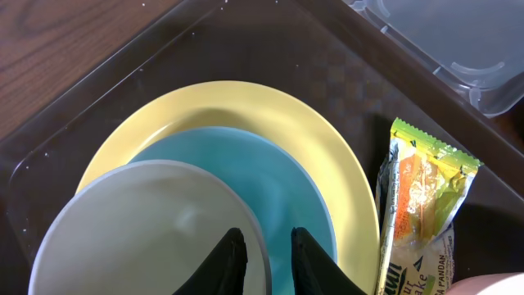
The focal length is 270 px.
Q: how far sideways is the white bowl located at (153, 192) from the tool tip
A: Approximately 4cm left.
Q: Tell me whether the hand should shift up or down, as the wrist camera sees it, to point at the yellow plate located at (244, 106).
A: Shift up, then it points at the yellow plate.
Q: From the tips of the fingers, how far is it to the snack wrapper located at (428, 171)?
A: 11cm from the fingertips.
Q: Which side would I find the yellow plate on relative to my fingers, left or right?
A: It's left for the yellow plate.
